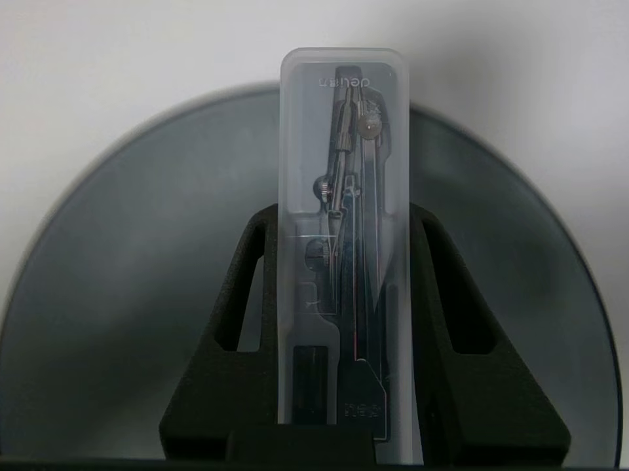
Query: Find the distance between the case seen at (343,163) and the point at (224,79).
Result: 10 centimeters
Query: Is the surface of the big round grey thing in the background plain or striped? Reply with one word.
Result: Plain
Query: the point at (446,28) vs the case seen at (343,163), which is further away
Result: the point at (446,28)
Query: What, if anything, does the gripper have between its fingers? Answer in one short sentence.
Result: It is holding a translucent plastic case with a metal compass inside.
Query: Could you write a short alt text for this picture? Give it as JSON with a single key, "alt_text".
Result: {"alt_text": "A black gripper holding a clear plastic case with a metal drawing compass inside, above a round dark grey object on a white surface."}
